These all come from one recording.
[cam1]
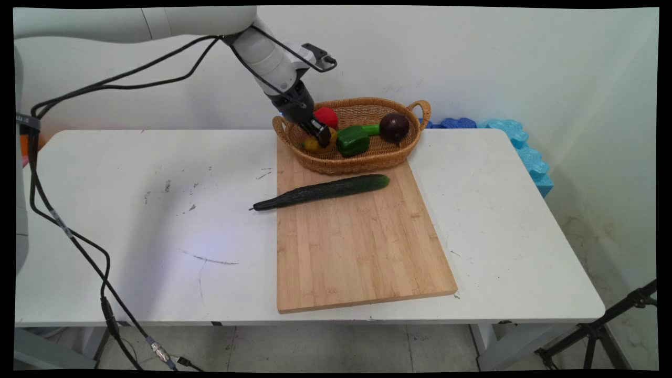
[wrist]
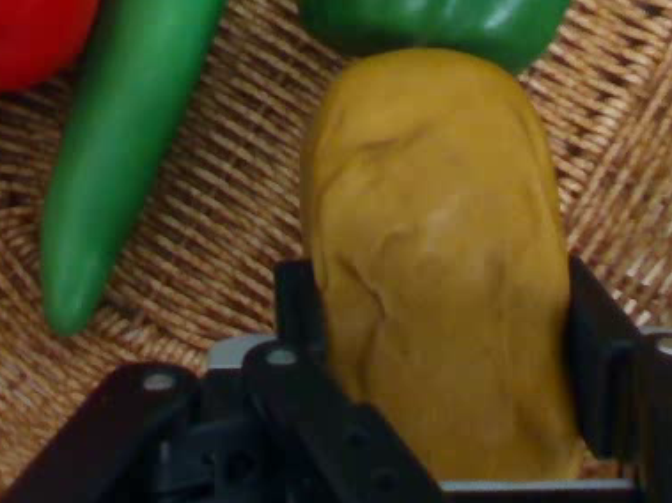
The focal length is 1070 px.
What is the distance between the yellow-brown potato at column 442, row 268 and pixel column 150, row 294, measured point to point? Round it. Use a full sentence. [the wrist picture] Taking depth into account, the yellow-brown potato at column 442, row 268 and pixel column 150, row 294 are 14 centimetres apart.
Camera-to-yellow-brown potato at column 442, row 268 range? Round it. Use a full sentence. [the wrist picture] From the lens, the yellow-brown potato at column 442, row 268 is about 18 centimetres away.
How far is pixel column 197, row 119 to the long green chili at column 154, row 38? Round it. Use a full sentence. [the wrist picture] In the real scene, pixel column 197, row 119 and the long green chili at column 154, row 38 are separated by 4 centimetres, point to point.
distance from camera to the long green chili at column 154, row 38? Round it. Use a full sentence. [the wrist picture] The distance from the camera to the long green chili at column 154, row 38 comes out to 25 centimetres.
